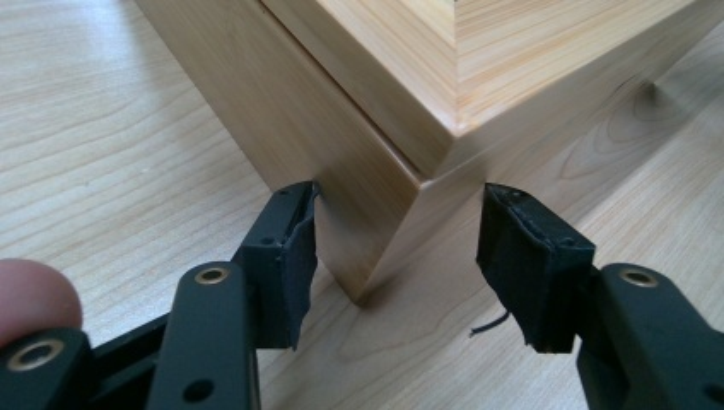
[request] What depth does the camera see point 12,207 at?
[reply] Judging by eye, point 12,207 is 12.2cm from the camera.
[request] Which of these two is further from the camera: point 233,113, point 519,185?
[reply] Ranking point 233,113 and point 519,185 by depth, the farther comes out as point 519,185.
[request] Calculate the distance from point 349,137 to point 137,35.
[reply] Point 349,137 and point 137,35 are 15.3cm apart.
